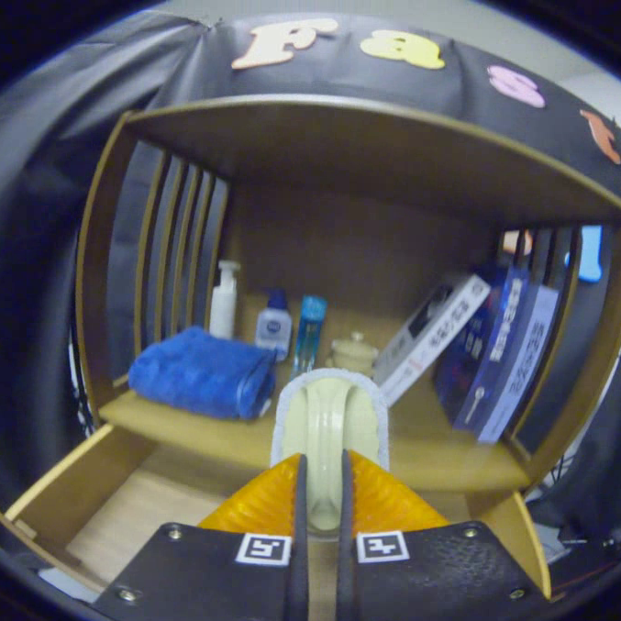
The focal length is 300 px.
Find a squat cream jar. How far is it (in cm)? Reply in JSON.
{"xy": [354, 353], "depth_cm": 48.3}
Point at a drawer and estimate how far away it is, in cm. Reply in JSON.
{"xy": [117, 515], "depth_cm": 24.4}
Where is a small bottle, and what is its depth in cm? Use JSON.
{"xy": [274, 327], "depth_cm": 51.3}
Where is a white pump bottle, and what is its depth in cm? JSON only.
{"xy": [224, 298], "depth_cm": 48.8}
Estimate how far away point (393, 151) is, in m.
0.252
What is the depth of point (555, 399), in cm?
67.1
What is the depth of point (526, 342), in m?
0.316
